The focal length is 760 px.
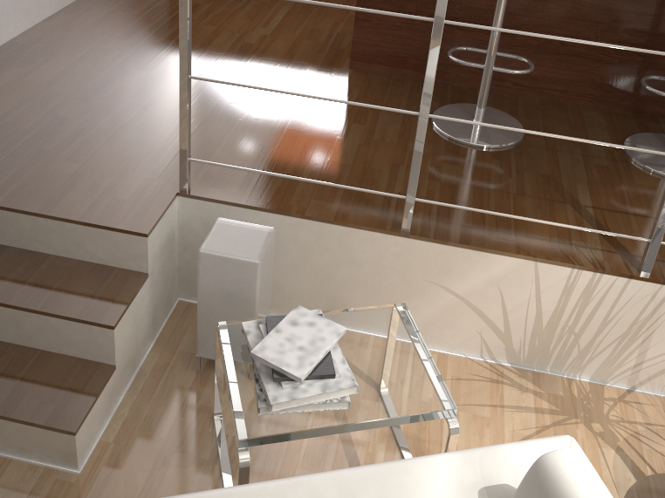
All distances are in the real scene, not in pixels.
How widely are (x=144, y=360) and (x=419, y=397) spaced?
1001 mm

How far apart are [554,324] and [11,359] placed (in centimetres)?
169

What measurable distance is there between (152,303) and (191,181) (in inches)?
16.7

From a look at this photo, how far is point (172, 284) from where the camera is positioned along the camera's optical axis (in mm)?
2739

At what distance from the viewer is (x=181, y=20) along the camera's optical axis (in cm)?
222

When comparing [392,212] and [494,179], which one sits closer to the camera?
[392,212]

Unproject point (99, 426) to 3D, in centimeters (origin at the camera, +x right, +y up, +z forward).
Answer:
(-67, -50, 233)

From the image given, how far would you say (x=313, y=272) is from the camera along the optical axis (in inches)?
104

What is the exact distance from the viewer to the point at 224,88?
10.7 feet

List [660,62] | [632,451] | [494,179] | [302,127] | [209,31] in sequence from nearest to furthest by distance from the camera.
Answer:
1. [632,451]
2. [494,179]
3. [302,127]
4. [660,62]
5. [209,31]

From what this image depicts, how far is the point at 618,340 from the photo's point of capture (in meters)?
2.58

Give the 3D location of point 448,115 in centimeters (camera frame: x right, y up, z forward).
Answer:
(49, 56, 319)

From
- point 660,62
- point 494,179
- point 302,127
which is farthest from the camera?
point 660,62

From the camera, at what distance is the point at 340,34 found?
12.9ft

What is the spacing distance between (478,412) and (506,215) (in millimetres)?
630

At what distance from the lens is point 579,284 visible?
248 cm

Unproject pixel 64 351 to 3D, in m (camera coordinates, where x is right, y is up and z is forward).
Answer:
(-0.80, -0.30, 2.36)

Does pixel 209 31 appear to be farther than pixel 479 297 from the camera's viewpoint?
Yes

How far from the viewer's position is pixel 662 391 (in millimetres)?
2663

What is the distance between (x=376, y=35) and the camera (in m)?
3.43

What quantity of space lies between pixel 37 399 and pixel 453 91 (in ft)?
7.09

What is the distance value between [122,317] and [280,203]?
618 millimetres
